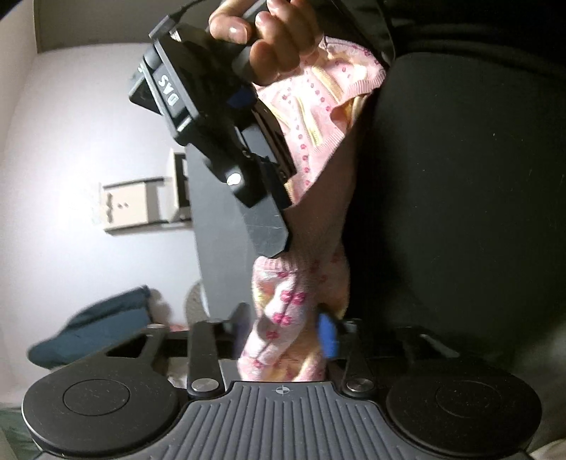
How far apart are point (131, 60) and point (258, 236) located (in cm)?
307.8

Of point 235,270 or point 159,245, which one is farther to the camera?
point 159,245

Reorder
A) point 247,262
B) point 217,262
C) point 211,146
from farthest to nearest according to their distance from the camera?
1. point 217,262
2. point 247,262
3. point 211,146

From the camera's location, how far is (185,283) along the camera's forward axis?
6.739 feet

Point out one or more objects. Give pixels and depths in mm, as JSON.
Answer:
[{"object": "dark blue garment", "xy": [99, 329], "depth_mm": 1324}, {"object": "sweater", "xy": [283, 318], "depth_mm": 156}]

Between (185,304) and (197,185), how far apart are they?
1402 mm

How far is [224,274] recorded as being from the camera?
0.747 m

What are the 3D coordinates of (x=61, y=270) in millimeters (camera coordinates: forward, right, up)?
(1494, -1654, -193)

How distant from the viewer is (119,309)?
1.524 m

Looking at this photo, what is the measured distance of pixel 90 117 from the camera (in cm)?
172.4

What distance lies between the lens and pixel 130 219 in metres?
1.769

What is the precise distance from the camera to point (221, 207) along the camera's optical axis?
0.708m

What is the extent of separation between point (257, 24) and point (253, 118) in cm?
7.0

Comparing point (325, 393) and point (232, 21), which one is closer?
point (325, 393)

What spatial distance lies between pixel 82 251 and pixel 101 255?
0.164m

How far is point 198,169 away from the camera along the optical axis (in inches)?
33.93

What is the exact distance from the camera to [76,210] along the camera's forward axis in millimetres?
1627

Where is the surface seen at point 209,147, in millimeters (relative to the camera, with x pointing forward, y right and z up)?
(124, -36, 49)
